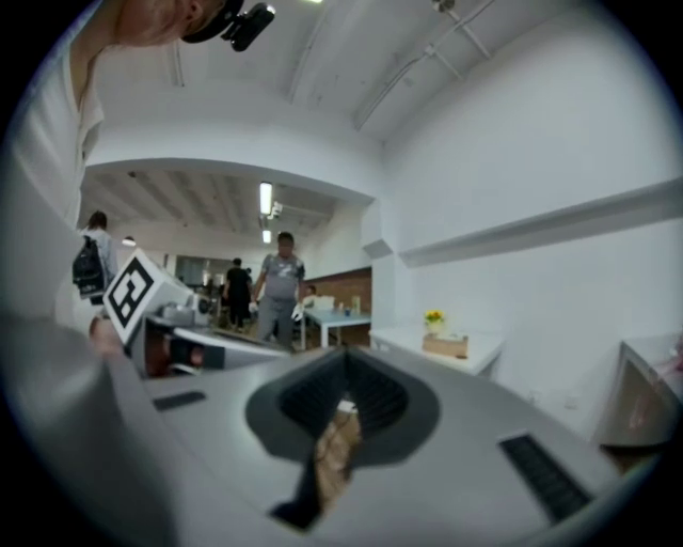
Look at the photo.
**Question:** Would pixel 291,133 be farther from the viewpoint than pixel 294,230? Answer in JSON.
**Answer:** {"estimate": false}

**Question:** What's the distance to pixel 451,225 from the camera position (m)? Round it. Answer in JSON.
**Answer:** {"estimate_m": 1.1}

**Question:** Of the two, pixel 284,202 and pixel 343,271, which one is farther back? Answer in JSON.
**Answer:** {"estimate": "pixel 284,202"}

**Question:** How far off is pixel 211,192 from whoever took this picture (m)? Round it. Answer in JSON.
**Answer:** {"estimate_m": 3.3}

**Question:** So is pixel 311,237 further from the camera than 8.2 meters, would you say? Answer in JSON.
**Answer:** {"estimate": false}

